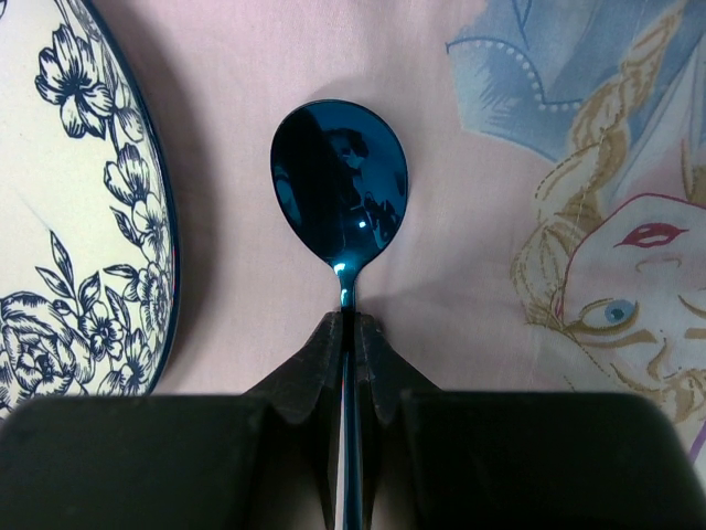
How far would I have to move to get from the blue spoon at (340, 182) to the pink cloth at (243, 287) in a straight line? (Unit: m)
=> ~0.055 m
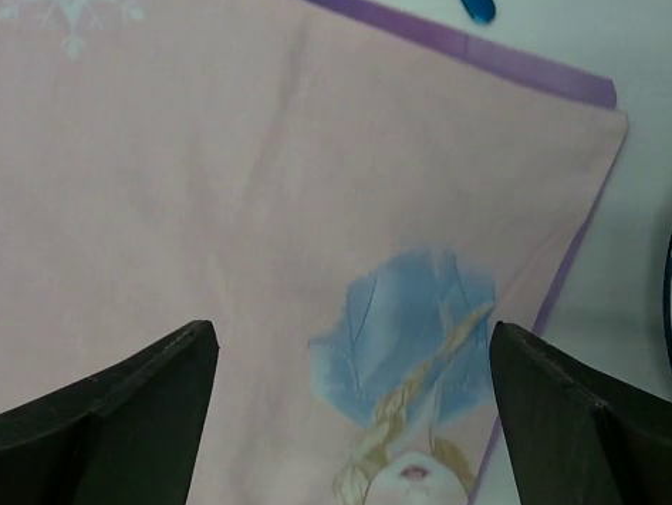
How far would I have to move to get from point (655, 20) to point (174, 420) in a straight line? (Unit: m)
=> ~0.229 m
